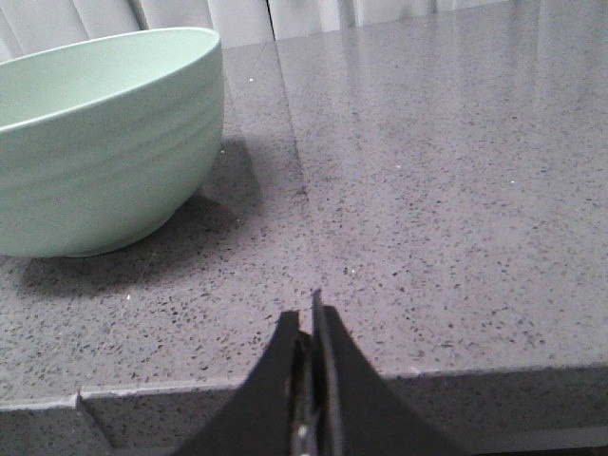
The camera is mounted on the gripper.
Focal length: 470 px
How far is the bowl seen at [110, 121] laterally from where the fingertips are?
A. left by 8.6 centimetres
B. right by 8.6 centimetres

A

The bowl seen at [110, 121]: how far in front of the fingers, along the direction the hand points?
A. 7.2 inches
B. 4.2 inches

B

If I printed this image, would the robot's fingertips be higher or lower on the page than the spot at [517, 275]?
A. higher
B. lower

B

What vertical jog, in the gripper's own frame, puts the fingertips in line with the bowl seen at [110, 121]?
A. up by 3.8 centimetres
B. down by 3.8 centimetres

A

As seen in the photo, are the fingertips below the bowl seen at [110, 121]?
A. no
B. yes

B

